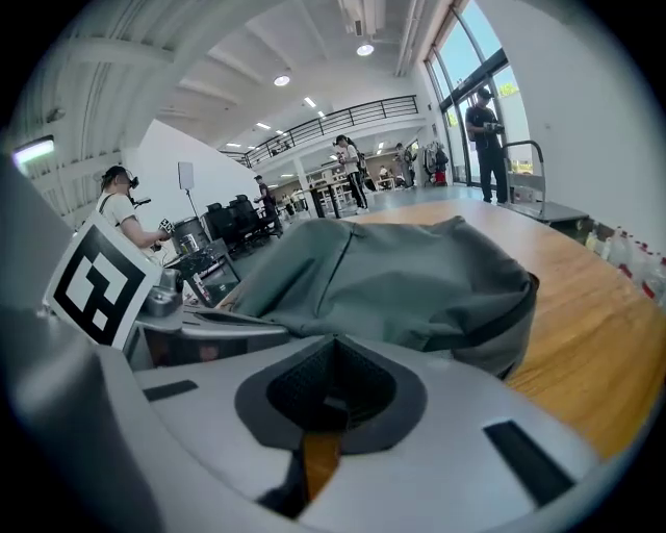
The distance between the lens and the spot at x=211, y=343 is 8.6cm.
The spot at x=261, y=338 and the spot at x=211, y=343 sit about 4.1cm from each other.
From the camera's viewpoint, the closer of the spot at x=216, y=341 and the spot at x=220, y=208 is the spot at x=216, y=341.
